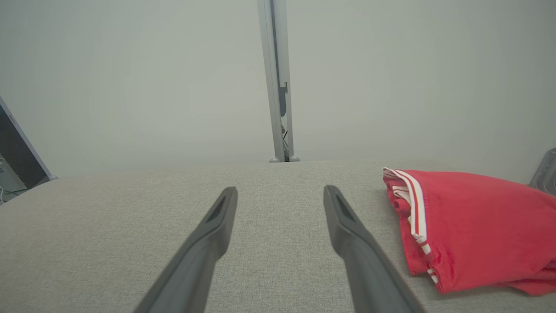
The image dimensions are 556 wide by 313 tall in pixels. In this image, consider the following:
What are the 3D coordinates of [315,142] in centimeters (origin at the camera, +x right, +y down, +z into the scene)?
(13.7, -11.2, 77.1)

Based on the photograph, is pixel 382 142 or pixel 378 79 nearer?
pixel 378 79

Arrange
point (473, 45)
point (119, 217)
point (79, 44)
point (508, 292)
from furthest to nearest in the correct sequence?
point (79, 44) → point (473, 45) → point (119, 217) → point (508, 292)

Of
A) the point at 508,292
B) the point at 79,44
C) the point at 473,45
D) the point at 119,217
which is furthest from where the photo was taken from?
the point at 79,44

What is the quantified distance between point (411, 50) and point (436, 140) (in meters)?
0.310

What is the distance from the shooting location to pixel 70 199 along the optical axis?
0.457 metres

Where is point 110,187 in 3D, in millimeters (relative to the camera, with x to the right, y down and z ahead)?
(-377, 31, 477)

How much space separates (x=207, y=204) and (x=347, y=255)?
1.067ft

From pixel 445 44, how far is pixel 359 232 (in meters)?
0.775

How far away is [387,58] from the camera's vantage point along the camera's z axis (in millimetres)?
619

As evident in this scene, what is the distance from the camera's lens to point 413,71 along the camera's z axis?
626mm

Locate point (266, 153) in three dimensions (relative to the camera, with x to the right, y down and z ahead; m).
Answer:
(-0.040, -0.077, 0.801)

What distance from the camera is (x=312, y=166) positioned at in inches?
18.35

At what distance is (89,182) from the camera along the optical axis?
530mm

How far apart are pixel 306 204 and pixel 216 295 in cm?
18.4

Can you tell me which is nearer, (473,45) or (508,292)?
(508,292)

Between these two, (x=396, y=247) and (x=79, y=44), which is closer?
(x=396, y=247)

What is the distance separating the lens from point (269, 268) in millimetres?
257

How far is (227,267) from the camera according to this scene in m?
0.263

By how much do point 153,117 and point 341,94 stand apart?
25.42 inches

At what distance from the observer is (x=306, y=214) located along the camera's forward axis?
33.1cm

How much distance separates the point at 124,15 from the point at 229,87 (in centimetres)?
35.5

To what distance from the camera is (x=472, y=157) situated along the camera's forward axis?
0.734m
